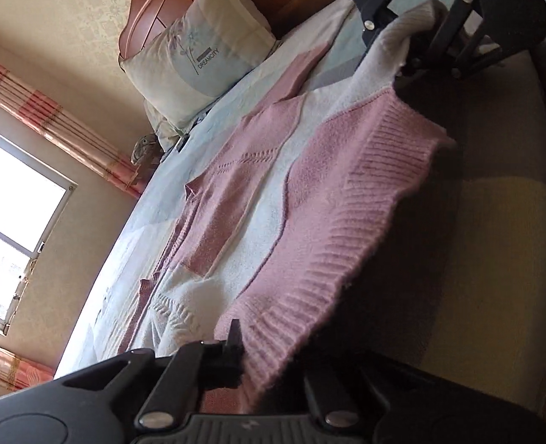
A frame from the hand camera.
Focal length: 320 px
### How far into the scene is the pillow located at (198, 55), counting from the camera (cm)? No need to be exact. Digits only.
88

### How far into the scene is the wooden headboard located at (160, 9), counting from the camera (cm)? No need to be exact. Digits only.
106

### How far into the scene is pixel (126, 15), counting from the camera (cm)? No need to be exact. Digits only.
125

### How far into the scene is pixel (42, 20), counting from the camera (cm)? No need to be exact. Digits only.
134

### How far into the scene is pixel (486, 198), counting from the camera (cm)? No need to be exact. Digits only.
14

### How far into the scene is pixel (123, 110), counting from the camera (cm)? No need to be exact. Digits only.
218

